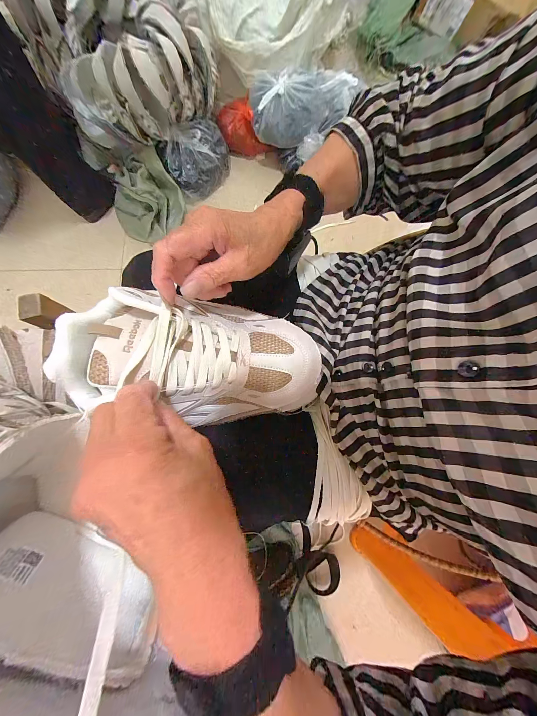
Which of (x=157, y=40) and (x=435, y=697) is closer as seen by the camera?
(x=435, y=697)

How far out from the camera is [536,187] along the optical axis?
0.14 meters

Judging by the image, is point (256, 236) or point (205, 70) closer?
point (256, 236)

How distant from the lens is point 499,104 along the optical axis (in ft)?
0.53

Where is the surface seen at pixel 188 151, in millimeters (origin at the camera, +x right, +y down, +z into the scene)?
(-260, -669, 771)

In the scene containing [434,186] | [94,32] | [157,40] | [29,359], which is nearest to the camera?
[434,186]

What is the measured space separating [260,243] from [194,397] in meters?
0.15

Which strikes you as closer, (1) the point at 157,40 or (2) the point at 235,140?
(1) the point at 157,40

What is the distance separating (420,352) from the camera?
7.07 inches

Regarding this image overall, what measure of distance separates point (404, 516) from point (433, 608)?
1.032 feet

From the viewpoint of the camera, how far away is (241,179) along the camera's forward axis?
87.2 centimetres

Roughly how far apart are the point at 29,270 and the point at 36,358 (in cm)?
78.1

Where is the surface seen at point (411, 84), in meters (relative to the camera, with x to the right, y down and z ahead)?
(0.135, -0.260, 0.225)

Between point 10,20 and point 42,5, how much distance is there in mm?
94

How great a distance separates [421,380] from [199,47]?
1.03m

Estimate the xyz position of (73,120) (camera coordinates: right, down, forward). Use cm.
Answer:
(-62.1, -75.6, 75.7)

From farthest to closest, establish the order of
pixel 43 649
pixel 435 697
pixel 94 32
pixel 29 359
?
pixel 94 32 > pixel 29 359 > pixel 435 697 > pixel 43 649

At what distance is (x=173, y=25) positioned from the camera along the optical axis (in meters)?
0.60

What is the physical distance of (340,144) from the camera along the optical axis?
246 mm

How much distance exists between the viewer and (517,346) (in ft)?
0.47

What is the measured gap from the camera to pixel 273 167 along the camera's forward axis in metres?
0.86

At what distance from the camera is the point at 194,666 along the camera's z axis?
11.4cm

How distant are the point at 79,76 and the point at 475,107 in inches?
37.17
